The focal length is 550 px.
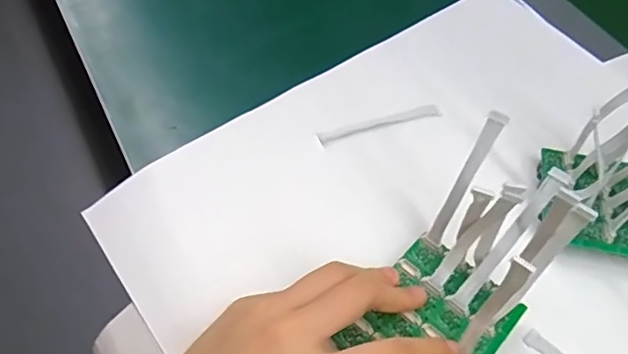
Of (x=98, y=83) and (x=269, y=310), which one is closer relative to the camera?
(x=269, y=310)

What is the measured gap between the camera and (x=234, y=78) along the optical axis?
0.414 meters

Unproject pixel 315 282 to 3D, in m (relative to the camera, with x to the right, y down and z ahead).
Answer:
(0.001, 0.051, 0.271)

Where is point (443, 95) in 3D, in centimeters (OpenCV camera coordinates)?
(9.6, -6.0, 40.7)

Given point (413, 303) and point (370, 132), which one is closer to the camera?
point (413, 303)

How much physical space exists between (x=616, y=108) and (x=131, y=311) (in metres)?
0.306

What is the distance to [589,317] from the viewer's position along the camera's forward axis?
322 mm

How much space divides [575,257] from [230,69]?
0.271 metres

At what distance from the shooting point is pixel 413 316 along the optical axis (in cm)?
29.5

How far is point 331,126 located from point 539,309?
0.583ft

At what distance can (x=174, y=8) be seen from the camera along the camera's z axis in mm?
472

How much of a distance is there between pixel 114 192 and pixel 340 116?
0.532 feet

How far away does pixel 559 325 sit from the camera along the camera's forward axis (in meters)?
0.316

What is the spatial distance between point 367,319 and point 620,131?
17.8cm

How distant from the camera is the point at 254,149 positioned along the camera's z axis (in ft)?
1.247

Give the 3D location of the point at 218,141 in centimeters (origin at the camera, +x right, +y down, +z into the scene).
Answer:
(-6.6, -2.4, 38.1)

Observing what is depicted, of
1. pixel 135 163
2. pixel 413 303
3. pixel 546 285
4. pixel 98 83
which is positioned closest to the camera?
pixel 413 303

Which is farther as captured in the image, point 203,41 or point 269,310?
point 203,41

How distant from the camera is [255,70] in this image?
0.418 m

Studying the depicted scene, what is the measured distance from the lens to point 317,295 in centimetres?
26.4

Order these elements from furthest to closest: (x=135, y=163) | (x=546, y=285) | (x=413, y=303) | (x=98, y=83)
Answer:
(x=98, y=83) > (x=135, y=163) > (x=546, y=285) > (x=413, y=303)

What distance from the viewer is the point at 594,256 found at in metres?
0.335
